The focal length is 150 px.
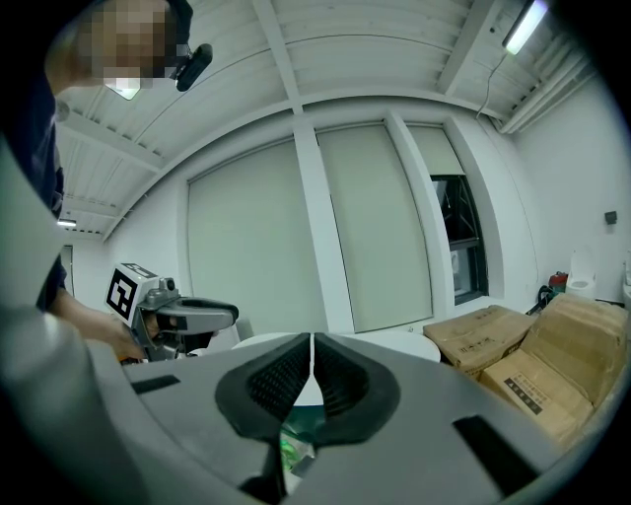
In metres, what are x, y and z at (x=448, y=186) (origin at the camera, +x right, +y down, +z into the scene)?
(1.504, -0.788, 1.277)

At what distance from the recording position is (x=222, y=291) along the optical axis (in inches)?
56.00

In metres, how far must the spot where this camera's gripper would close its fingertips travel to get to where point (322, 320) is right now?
1.312

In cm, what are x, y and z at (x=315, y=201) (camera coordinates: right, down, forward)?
(-0.9, -44.6, 118.1)

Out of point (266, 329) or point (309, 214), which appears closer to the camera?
point (309, 214)

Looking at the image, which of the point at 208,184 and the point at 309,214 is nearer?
the point at 309,214

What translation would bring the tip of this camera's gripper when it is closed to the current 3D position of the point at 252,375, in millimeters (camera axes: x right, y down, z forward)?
(-21, -1, -55)

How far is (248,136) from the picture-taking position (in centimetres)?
123.7

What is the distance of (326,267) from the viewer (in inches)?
45.44

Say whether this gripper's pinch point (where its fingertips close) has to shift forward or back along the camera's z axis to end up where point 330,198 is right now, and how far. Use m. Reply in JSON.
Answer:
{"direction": "forward", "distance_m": 1.088}

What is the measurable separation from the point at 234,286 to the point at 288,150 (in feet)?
5.049

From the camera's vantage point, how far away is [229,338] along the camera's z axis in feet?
3.517

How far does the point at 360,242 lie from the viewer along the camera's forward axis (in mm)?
1289

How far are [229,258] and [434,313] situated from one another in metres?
2.110

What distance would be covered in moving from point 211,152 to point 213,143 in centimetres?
13.2

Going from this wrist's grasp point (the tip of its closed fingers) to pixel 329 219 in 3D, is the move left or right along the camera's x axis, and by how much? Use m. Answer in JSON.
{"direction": "right", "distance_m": 0.116}

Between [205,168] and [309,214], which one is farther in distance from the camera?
[205,168]

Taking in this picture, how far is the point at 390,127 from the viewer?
3.884ft

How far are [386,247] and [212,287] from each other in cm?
184.3

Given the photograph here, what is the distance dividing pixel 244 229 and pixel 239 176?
24.98 inches

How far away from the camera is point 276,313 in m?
1.348

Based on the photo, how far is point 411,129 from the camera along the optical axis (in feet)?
4.021

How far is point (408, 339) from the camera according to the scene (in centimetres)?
89.4

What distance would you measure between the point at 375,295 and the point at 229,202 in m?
1.757

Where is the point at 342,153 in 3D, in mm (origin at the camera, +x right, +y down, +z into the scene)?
(267, -1034, 1315)
